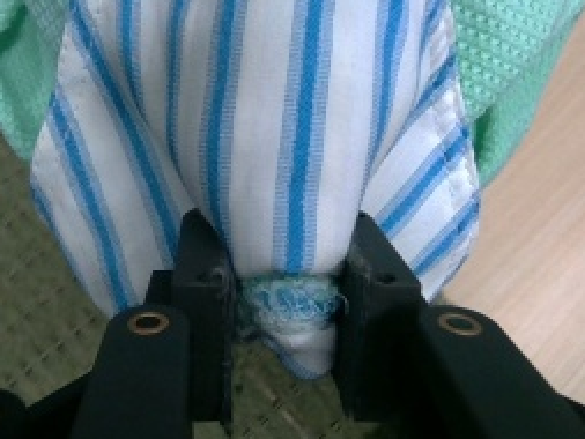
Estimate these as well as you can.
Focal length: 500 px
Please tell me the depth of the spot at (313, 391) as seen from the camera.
27.2cm or so.
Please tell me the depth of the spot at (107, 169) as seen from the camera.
9.8cm or so.
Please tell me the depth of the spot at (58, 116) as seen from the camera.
9.3cm or so.
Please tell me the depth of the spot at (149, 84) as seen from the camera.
8.4cm or so.
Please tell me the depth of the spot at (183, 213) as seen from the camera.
10.2cm or so.
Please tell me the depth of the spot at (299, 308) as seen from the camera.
8.4cm or so.
